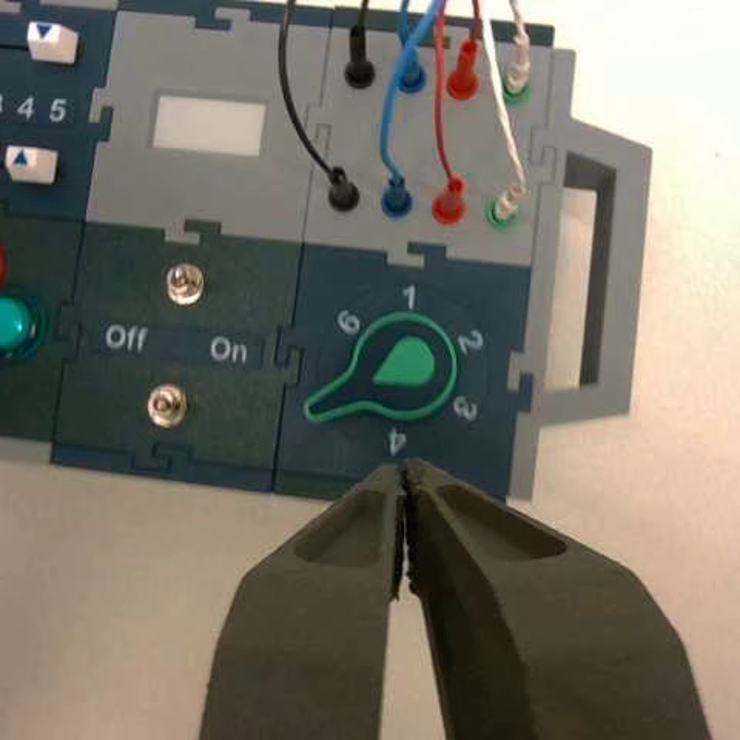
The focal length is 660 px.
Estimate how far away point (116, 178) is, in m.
0.290
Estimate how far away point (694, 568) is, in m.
0.347
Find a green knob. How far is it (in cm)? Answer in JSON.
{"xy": [395, 372], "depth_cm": 25.6}
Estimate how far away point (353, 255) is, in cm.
28.2
